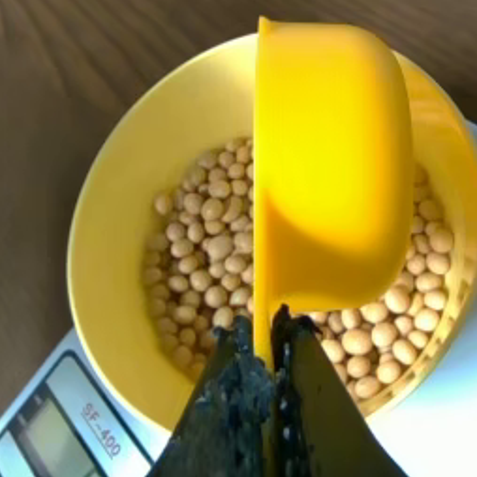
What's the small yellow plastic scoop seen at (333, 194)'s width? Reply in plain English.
About 30 mm.
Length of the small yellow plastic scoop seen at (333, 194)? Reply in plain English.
57 mm, roughly.
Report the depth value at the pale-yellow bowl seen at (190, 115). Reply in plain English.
Roughly 201 mm from the viewpoint.
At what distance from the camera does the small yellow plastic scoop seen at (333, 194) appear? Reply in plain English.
About 110 mm from the camera.
